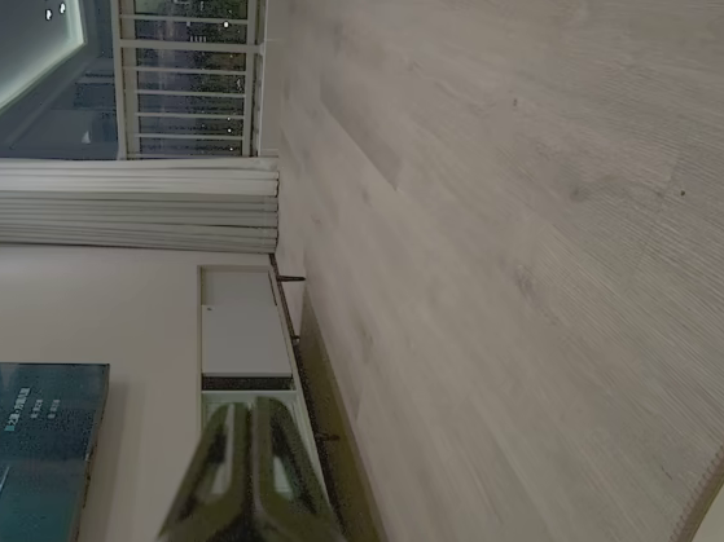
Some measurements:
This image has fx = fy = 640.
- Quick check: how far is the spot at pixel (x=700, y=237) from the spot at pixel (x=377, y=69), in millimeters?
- Roughly 1373 millimeters.
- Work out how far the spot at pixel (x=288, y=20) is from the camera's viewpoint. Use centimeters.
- It's roughly 375.7 centimeters from the lens.
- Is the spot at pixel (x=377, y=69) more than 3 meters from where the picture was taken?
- no
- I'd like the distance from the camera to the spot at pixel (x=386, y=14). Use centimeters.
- 188.0 centimeters.
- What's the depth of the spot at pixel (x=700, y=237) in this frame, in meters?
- Its depth is about 0.735 meters.
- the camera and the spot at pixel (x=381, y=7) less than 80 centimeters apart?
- no
